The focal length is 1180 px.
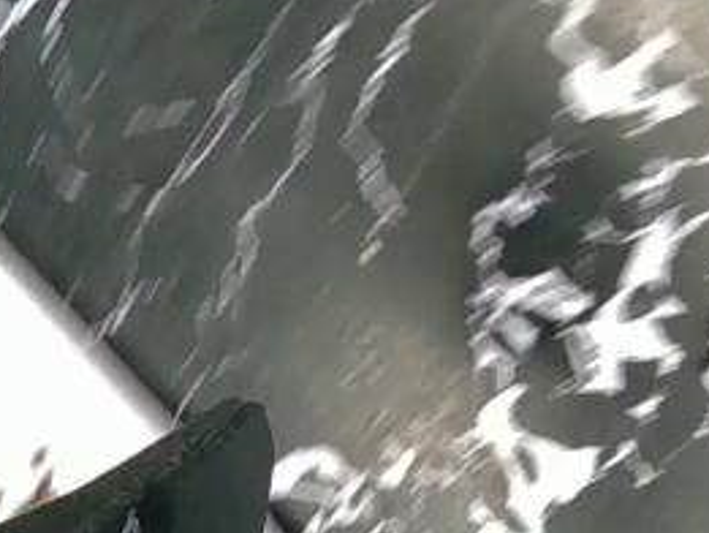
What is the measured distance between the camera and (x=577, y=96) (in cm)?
23.9

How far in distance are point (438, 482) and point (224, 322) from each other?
58mm

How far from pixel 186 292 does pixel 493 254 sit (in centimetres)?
6.7

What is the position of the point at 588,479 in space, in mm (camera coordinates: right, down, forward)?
(51, 46, 249)

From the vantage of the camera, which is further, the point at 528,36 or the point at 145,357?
the point at 145,357

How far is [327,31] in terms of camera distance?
0.818 feet

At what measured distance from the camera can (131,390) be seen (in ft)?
0.862

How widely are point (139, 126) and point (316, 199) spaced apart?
0.134 ft

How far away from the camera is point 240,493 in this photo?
14.0cm

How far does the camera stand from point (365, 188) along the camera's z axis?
0.252m

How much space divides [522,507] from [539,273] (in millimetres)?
51

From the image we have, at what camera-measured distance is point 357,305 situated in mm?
256

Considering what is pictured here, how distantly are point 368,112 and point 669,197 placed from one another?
6.5 centimetres

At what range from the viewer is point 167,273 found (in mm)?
264

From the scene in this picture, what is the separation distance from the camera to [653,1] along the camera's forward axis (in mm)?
233

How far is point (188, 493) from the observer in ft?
0.396

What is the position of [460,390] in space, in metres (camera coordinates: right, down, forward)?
(0.023, 0.027, 0.253)

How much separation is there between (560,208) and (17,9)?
0.400ft

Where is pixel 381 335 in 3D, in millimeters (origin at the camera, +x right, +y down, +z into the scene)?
(7, 15, 255)
